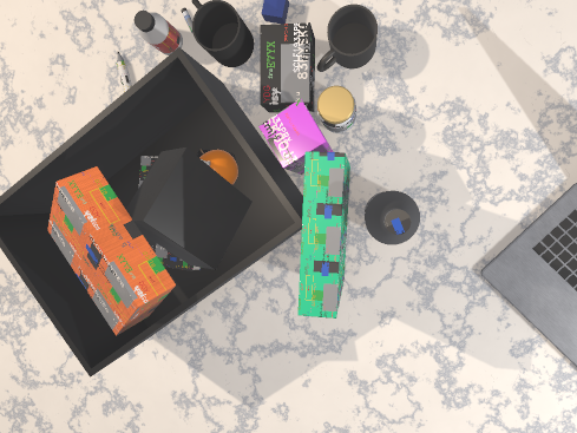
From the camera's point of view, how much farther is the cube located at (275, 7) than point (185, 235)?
14.2 centimeters
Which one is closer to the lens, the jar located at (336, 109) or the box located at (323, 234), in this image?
the box
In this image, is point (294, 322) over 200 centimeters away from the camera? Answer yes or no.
no
